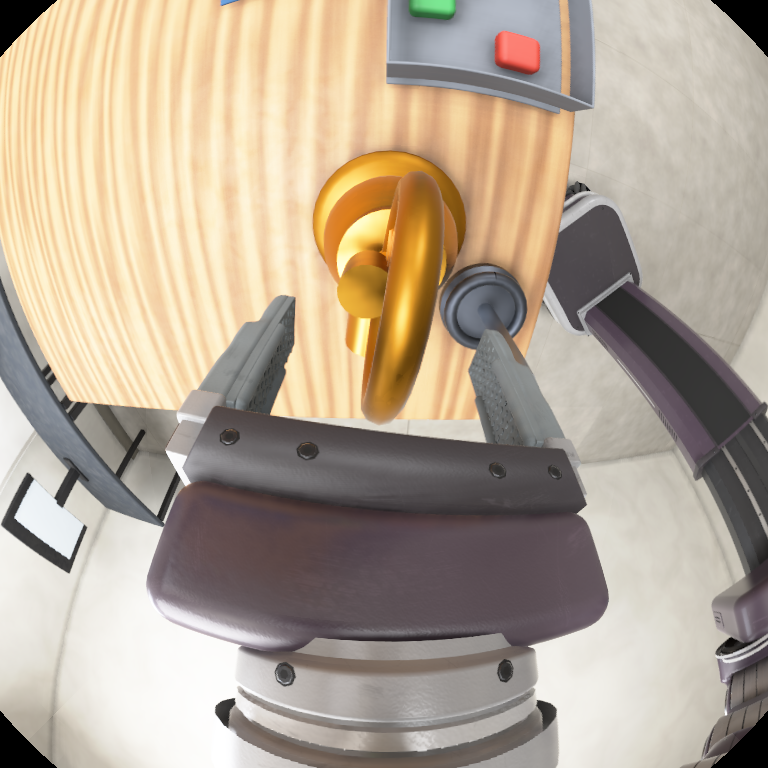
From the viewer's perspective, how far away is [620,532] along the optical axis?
4.699 ft

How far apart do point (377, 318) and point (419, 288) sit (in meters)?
0.104

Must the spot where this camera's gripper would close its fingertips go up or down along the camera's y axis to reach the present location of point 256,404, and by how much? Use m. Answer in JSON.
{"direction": "down", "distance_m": 0.032}

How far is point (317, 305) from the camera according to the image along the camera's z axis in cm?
36.7

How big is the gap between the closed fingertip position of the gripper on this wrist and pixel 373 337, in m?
0.031

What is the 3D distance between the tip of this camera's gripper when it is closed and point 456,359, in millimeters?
285

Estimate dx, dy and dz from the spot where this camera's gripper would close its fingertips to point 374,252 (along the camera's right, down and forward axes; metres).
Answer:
(-0.007, -0.043, -0.005)

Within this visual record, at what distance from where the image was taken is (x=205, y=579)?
3.6 cm

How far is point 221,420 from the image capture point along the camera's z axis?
0.062 meters

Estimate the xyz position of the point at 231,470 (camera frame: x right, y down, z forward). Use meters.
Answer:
(-0.030, 0.017, 0.053)

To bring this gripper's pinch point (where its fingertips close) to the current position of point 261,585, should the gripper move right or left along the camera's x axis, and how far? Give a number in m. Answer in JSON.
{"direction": "left", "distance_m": 0.021}

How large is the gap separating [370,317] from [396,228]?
2.52 inches

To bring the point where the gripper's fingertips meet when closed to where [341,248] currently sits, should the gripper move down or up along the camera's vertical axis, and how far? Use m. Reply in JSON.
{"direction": "up", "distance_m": 0.060}

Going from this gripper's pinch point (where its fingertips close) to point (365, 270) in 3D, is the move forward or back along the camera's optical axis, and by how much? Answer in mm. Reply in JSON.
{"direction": "back", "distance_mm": 21}

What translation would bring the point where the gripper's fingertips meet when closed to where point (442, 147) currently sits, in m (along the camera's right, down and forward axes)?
(0.058, -0.220, 0.092)

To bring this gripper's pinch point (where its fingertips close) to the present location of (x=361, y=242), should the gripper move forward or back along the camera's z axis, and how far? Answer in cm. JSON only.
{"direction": "forward", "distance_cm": 2.2}

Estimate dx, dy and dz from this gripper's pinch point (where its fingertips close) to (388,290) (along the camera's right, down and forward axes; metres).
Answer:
(-0.001, -0.002, -0.066)

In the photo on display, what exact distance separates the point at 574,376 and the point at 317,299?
4.846 ft

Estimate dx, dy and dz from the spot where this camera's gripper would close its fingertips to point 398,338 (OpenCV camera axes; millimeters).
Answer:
(2, 12, -65)

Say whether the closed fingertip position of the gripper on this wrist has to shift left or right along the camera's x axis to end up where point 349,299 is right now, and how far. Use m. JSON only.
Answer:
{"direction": "left", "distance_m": 0.018}
